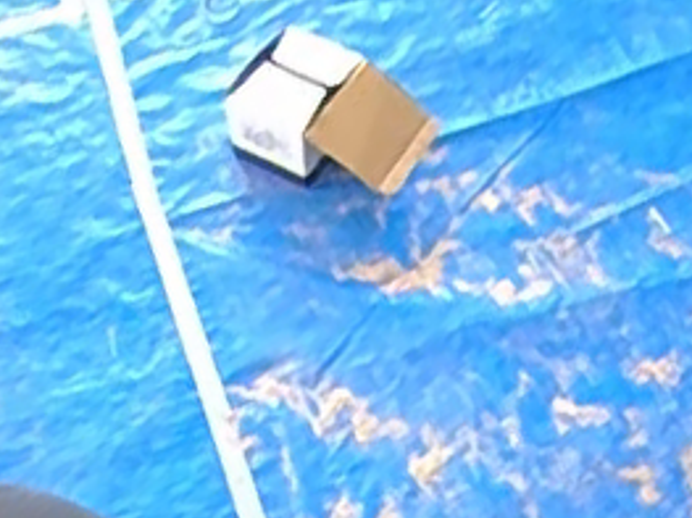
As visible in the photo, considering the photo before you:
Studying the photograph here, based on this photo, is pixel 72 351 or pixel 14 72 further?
pixel 14 72

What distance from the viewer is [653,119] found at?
5.811 ft

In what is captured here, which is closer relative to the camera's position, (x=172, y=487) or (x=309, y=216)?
(x=172, y=487)

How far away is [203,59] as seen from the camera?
6.090 feet

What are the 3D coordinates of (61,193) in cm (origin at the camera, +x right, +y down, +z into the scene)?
(-33.0, -7.6, 174.3)

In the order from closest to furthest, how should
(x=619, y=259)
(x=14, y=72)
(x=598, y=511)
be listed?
(x=598, y=511) < (x=619, y=259) < (x=14, y=72)

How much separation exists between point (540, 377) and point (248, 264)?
0.353m

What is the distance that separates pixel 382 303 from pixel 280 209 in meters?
0.177

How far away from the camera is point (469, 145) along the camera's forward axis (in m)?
1.752

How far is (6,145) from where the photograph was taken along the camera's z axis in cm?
178.1

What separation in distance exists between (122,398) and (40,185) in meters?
0.296

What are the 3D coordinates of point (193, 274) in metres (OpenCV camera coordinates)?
(-0.171, 0.018, 1.684)

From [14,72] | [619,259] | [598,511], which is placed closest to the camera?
[598,511]

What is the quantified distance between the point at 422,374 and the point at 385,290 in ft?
0.358

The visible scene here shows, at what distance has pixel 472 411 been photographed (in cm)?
156.8

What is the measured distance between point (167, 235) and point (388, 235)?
25.7cm

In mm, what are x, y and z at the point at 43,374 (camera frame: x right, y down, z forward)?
(-328, 126, 1622)

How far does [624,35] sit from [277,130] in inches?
18.15

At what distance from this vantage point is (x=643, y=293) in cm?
164.1

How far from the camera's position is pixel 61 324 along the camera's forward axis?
1668 mm

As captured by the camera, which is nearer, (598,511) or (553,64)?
(598,511)

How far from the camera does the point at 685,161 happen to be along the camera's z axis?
173.4 centimetres

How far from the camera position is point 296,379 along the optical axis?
1606 millimetres
